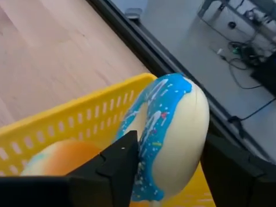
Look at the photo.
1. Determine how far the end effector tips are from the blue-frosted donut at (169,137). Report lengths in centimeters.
I estimate 2.7 centimeters.
